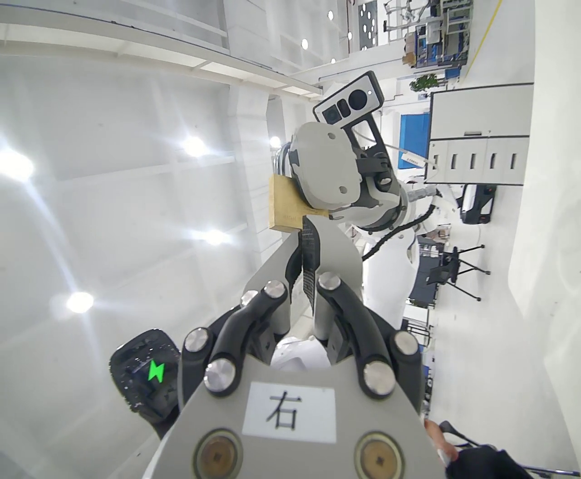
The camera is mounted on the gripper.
Prompt: Please report the distance between the lens and the surface at x=243, y=258. Measure in m. Tell me briefly.
Response: The depth is 4.18m.

Prompt: Looking at this photo, is the surface at x=212, y=63 farther from the camera than the surface at x=503, y=422?
Response: Yes.

Prompt: Depth estimate for the surface at x=142, y=17, please. Measure in m. Tell me briefly.
Response: Roughly 2.48m.

Prompt: I'd like the distance from the camera to the surface at x=466, y=47. Measure in m. Tell me briefly.
Response: Depth: 3.77m.

Prompt: Is the surface at x=450, y=72 further away from the camera than the surface at x=256, y=17?
Response: Yes.

